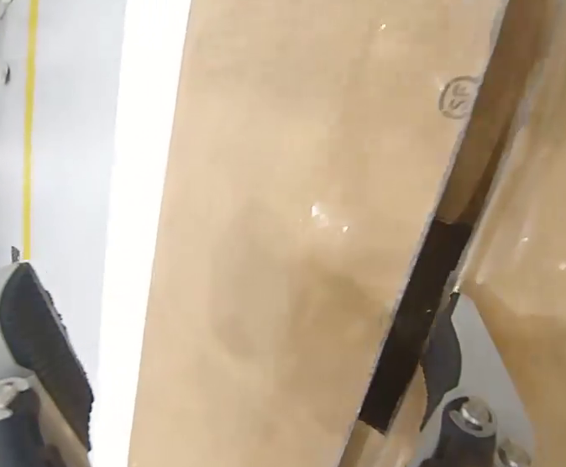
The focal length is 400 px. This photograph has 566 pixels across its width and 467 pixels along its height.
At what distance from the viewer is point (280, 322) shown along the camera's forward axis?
143 millimetres

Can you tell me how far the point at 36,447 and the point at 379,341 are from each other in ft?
0.312

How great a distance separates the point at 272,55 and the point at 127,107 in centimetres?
36.1

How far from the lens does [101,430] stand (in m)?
0.546

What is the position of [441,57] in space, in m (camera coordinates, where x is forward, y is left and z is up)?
(0.108, -0.040, 0.044)

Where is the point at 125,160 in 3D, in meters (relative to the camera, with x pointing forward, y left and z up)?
(0.454, 0.181, 0.085)

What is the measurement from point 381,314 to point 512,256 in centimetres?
3.9

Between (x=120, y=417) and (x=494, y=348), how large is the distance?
544 mm

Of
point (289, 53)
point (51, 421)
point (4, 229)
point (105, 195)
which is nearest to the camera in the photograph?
point (51, 421)

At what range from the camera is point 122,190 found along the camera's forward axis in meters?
0.463

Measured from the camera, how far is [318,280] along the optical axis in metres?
0.133

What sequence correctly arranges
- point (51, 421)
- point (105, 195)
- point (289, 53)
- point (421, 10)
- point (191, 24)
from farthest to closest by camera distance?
point (105, 195), point (191, 24), point (289, 53), point (421, 10), point (51, 421)

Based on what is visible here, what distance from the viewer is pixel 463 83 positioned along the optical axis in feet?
0.346

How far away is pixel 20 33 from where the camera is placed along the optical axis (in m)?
1.858

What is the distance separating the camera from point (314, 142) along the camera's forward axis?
13.2 cm

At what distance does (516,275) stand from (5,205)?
2520 millimetres

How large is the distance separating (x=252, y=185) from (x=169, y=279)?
6.4cm

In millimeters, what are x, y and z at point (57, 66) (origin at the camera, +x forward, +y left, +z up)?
(1672, 959, 715)

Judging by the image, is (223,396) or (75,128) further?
(75,128)

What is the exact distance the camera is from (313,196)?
0.437 feet

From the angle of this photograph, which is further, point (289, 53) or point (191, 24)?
point (191, 24)

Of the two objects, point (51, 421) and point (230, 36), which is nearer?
point (51, 421)

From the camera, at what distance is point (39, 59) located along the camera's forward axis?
1756 millimetres
